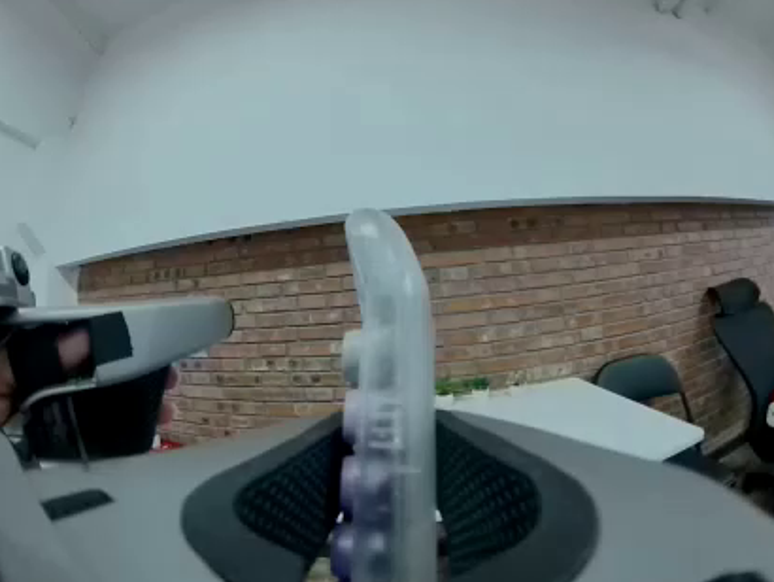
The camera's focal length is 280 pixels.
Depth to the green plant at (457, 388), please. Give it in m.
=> around 0.966 meters
